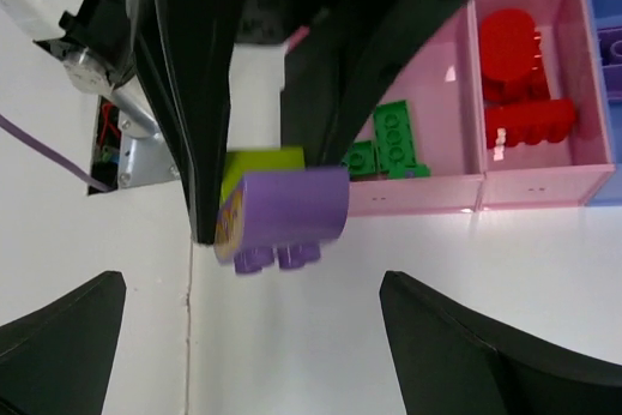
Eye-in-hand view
With only the camera's flash as light, would the purple lego near column 284, row 212 receive less flash light than the green brick near column 360, row 161?
no
If the green brick near column 360, row 161 and the purple lego near column 284, row 212 were lined up directly in front of the lens without changing how far each is from it, which would be at least partly hidden, the green brick near column 360, row 161 or the purple lego near column 284, row 212?
the green brick
